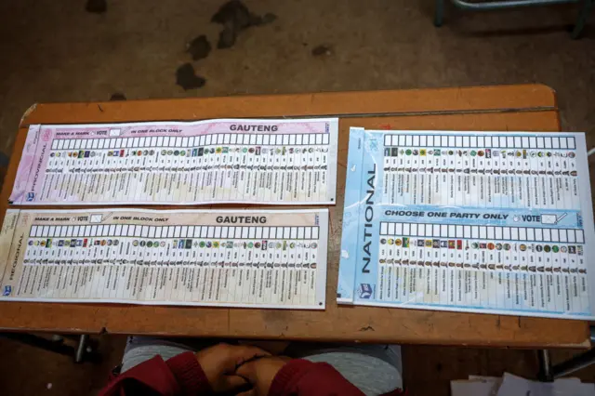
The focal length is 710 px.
Next: overall length of the provincial ballot paper @ (180, 163). Give it in m. Answer in JSON.
Answer:
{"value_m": 0.55}
Can the hand, opened 0.2 m, get around the provincial ballot paper @ (180, 163)? Answer in JSON.
Answer:
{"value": true}
